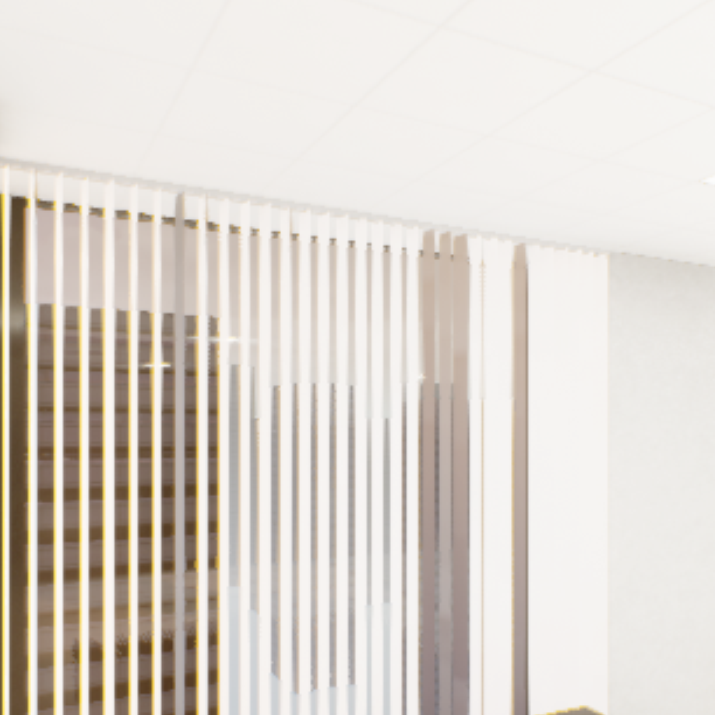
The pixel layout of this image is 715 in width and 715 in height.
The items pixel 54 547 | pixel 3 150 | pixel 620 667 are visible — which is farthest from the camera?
pixel 54 547

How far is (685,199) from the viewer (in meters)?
3.27

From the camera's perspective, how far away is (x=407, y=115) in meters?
2.48

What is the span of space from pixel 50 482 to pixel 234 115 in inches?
2277

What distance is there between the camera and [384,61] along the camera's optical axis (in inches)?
84.2

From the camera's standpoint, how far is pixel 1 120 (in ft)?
8.38

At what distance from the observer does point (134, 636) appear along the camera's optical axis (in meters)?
56.1

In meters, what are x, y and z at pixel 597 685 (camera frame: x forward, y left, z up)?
(3.96, -1.34, -1.84)

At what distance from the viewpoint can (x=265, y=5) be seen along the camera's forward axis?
6.19 ft

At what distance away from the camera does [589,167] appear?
290cm

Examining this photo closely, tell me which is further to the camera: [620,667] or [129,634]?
[129,634]

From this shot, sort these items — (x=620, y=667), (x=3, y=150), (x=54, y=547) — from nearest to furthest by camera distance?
(x=3, y=150) < (x=620, y=667) < (x=54, y=547)

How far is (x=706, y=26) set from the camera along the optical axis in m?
1.94

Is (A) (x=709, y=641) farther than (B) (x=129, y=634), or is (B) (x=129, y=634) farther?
(B) (x=129, y=634)

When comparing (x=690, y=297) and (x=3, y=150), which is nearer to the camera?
(x=3, y=150)

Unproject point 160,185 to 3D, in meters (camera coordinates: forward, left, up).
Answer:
(3.11, 0.78, 0.67)

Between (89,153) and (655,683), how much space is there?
3916 mm

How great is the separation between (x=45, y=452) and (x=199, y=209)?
186 ft

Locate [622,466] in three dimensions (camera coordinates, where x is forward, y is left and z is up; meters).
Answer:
(4.08, -1.48, -0.62)

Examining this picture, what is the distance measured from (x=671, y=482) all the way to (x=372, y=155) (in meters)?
2.70

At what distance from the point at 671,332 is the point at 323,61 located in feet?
9.80

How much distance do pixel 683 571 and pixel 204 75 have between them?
3692mm

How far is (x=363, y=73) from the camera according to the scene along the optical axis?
7.23 ft
